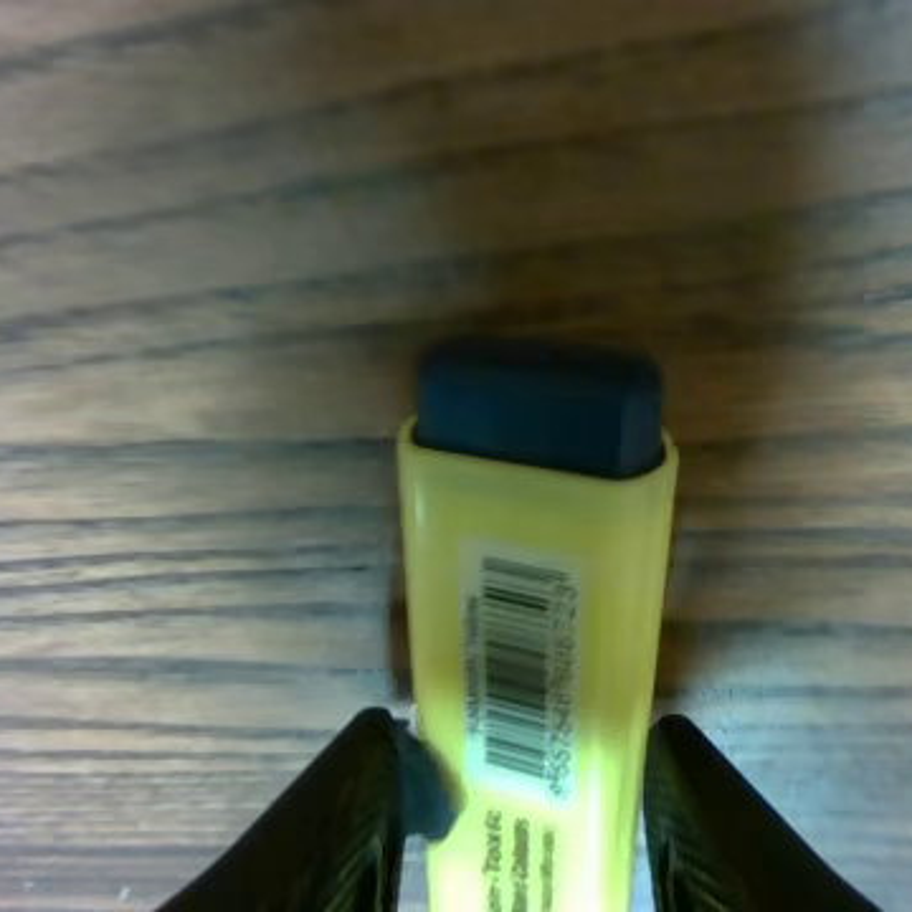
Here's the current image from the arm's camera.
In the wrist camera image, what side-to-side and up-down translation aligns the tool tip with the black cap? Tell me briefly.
0 centimeters to the right and 4 centimeters up, roughly.
